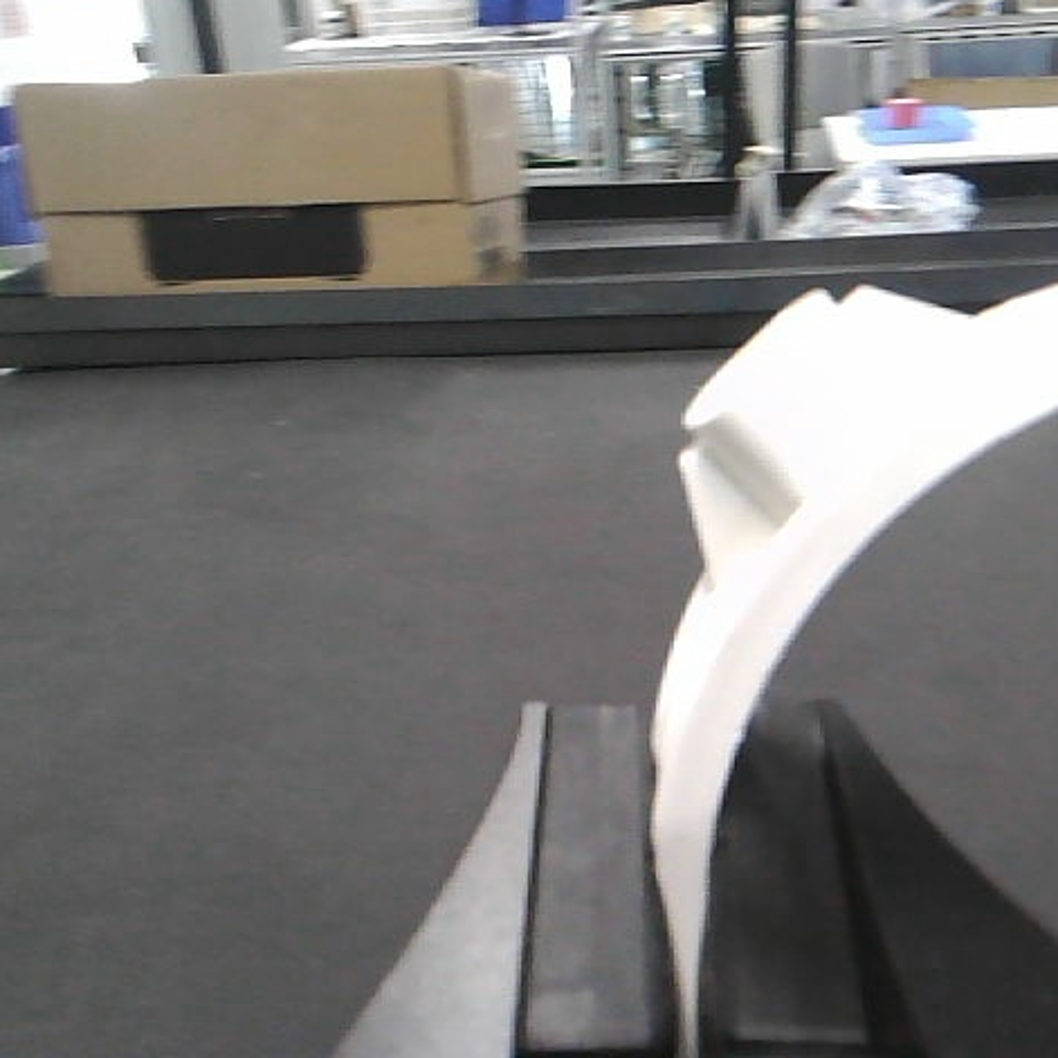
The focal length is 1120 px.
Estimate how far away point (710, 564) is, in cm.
10.4
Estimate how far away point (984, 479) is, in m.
0.831
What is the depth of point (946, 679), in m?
0.643
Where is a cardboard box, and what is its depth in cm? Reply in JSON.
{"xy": [266, 169], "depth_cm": 108.4}
